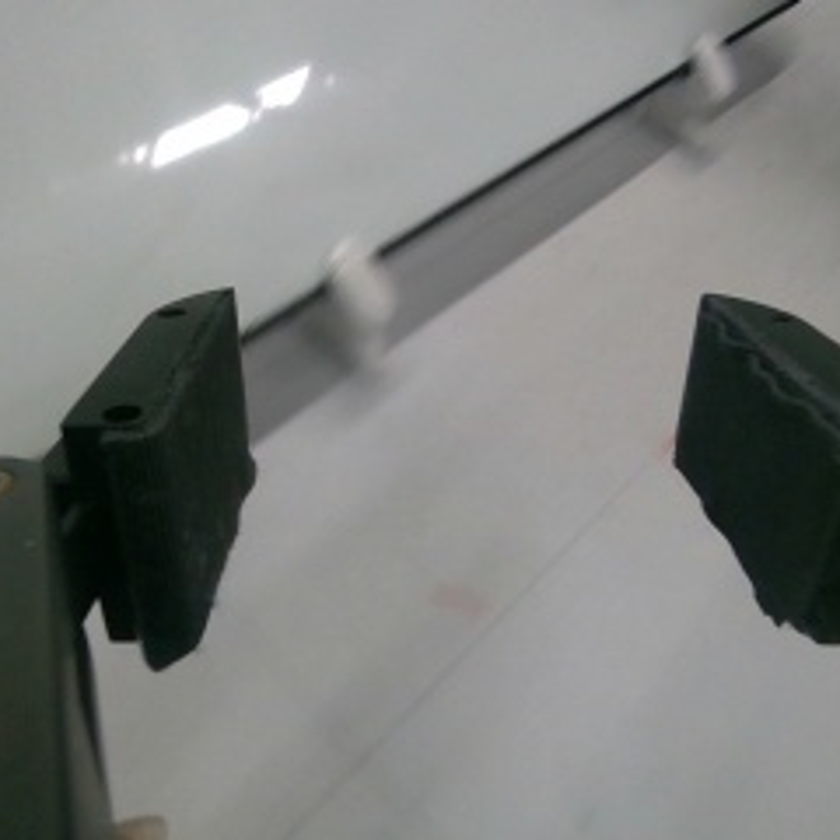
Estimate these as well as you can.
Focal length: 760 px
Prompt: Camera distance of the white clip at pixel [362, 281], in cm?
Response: 19.0 centimeters from the camera.

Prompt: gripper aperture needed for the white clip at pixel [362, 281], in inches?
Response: I'd estimate 0.7 inches.

